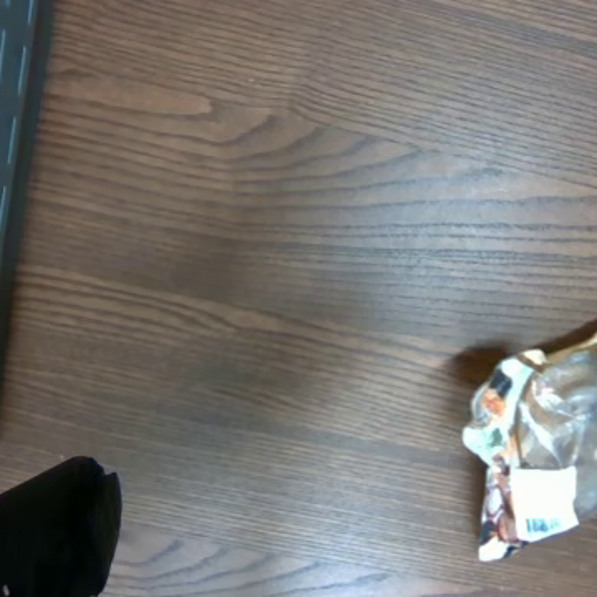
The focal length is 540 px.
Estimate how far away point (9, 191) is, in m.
0.286
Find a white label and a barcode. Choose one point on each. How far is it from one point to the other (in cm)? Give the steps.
White label: pixel (543, 488), depth: about 33.8 cm
Barcode: pixel (539, 524), depth: about 33.8 cm
Difference across the image: about 2.3 cm
Depth difference = 33.8 - 33.8 = 0.0 cm
Straight-line distance = sqrt(difference across the image^2 + depth difference^2) = sqrt(2.3^2 + 0.0^2) = 2.3 cm
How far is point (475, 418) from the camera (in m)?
0.336
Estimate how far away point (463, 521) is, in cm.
37.0
